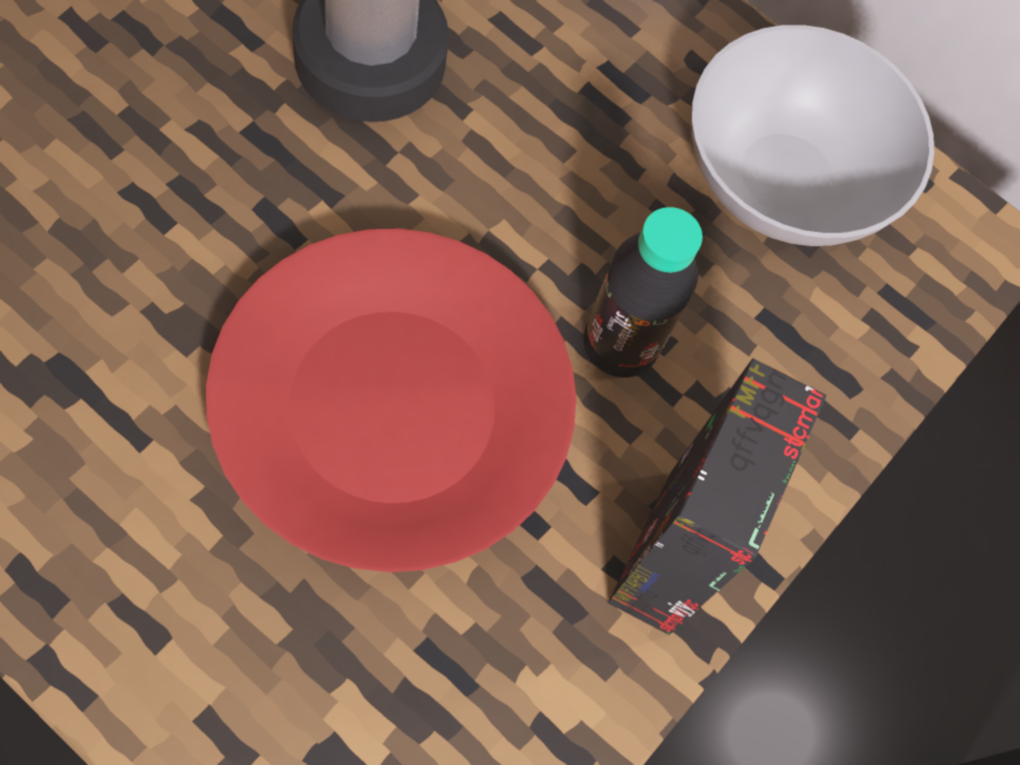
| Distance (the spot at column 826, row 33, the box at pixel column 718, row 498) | 37.5 centimetres |
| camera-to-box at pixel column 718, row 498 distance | 58.3 centimetres |
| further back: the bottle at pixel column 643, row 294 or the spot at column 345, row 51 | the spot at column 345, row 51 |
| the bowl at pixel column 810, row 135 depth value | 85.9 centimetres |
